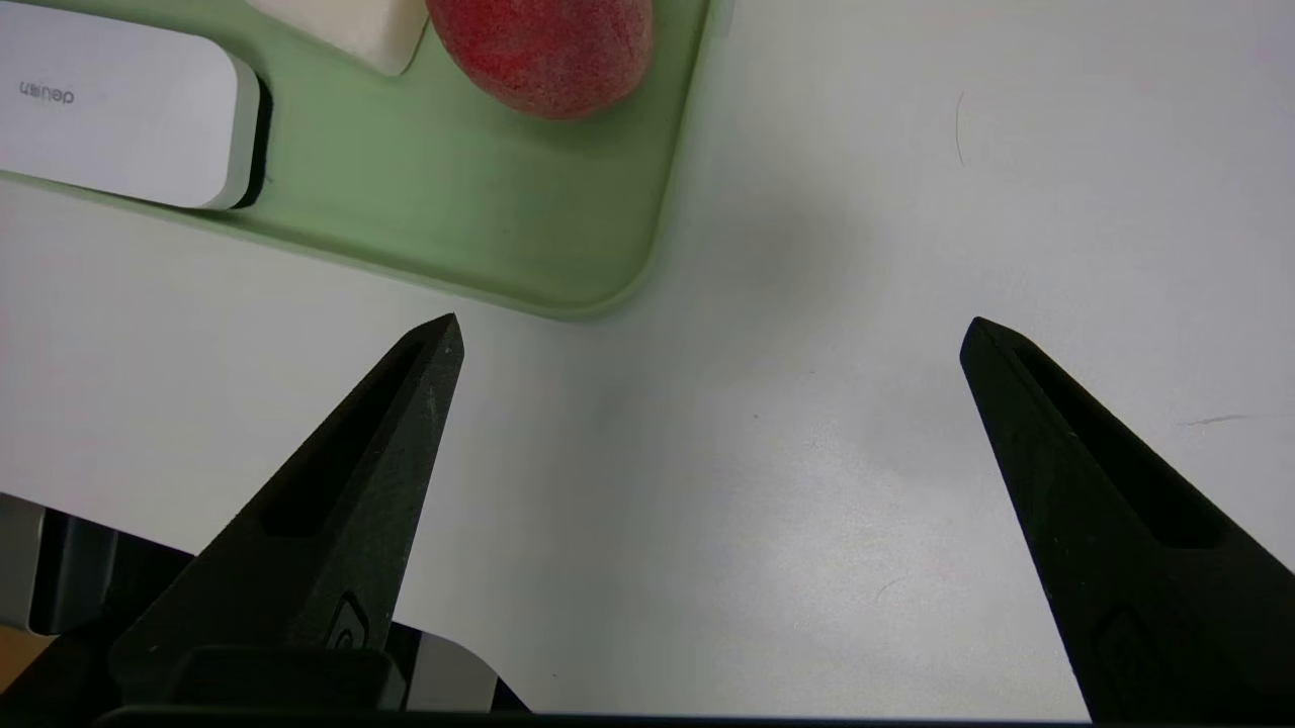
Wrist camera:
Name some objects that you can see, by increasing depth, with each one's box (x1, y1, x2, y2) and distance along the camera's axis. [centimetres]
- red peach: [427, 0, 654, 119]; 18.3 cm
- white deli stapler box: [0, 0, 269, 209]; 23.2 cm
- green tray: [34, 0, 707, 317]; 24.9 cm

